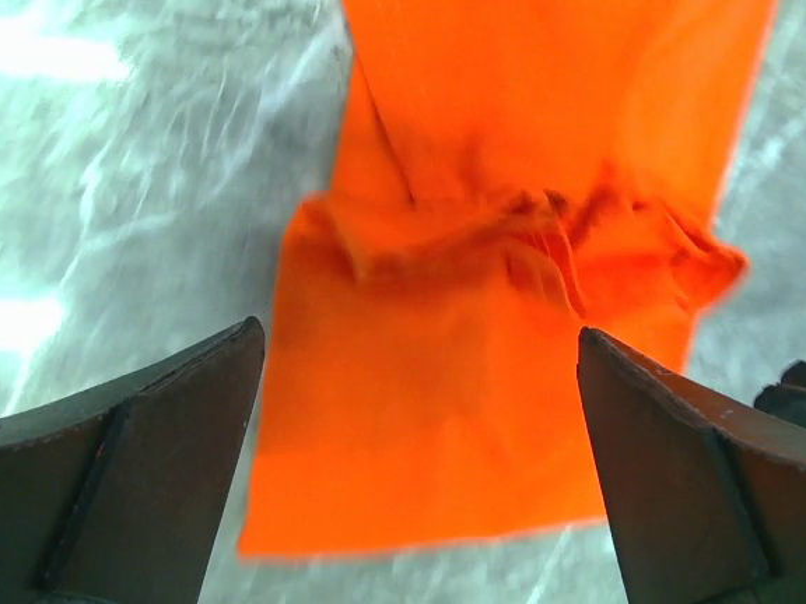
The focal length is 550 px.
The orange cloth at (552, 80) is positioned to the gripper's right.
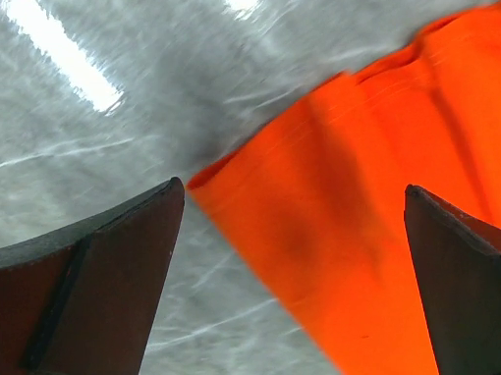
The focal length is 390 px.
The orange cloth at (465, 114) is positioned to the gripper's right.
